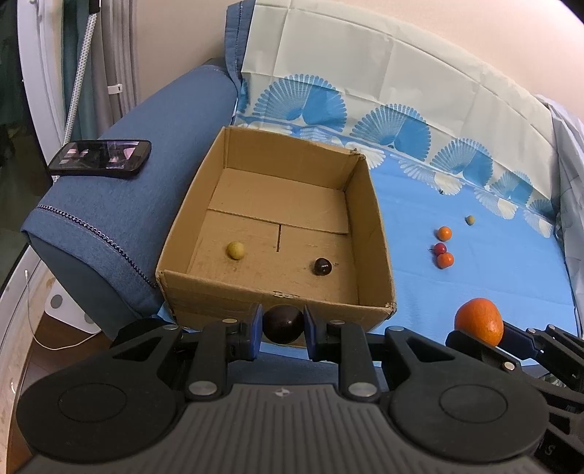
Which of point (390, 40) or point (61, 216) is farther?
point (390, 40)

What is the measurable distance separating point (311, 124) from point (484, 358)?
75.8cm

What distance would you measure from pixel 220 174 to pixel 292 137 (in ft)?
0.525

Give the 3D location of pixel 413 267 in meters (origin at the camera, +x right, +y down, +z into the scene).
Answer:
(0.263, 0.047, 0.510)

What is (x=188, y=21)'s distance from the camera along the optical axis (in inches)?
26.39

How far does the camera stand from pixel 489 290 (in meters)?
0.502

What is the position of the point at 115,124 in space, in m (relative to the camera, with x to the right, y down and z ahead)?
(-0.303, -0.214, 0.382)

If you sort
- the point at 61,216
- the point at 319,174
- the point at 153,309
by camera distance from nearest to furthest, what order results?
the point at 61,216 < the point at 153,309 < the point at 319,174

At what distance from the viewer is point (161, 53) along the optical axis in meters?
0.760

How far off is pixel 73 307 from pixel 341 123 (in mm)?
1056

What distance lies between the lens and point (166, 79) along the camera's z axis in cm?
84.8

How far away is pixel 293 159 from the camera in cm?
52.5

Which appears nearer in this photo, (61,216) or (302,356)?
(61,216)

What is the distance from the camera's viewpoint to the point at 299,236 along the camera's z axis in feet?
1.559

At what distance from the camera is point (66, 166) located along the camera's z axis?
0.905 feet

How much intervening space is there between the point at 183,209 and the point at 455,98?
32.93 inches

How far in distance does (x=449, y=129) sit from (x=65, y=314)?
4.631ft

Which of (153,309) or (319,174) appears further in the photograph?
(319,174)

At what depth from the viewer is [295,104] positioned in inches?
27.71

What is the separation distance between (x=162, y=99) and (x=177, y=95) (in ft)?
0.126

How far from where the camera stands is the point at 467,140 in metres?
0.710

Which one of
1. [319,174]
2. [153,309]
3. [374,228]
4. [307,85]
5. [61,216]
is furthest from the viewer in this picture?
[307,85]

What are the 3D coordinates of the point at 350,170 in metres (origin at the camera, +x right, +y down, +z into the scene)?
(0.135, -0.151, 0.530)
